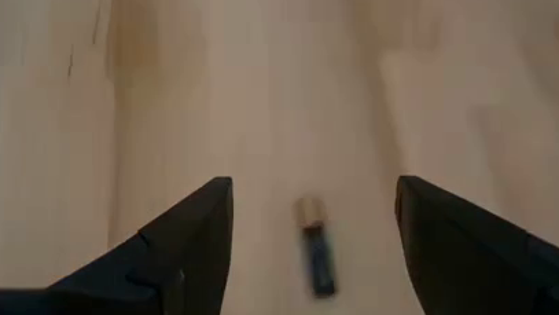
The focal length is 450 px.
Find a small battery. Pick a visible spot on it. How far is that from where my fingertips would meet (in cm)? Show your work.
Where the fingertips would meet: at (312, 197), depth ≈ 11.0 cm
Small battery: at (309, 205), depth ≈ 20.0 cm
Ahead = object depth - fingertip depth = 20.0 - 11.0 = 9.0 cm
Right of the fingertips ≈ 0.7 cm
Down from the fingertips ≈ 1.9 cm
Straight-line distance = √(ahead² + right² + down²) = √(9.0² + 0.7² + 1.9²) = 9.2 cm
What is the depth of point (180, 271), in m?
0.065
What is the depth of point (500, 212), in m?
0.214
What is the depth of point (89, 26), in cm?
21.9
